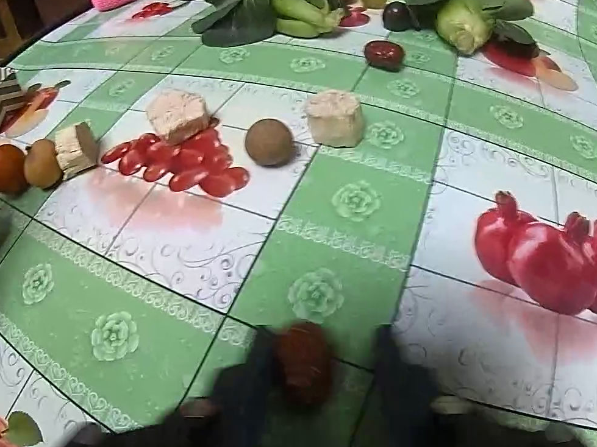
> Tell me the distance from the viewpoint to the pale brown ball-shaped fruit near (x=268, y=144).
16.4 centimeters
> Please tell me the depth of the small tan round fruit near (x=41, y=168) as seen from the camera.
16.1 centimeters
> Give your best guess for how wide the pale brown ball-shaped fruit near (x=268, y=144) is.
2.3 centimeters
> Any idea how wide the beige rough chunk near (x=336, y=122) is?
2.7 centimeters
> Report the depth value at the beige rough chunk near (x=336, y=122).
17.2 centimeters
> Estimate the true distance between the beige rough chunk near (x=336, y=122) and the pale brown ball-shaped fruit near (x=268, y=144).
3.4 centimeters
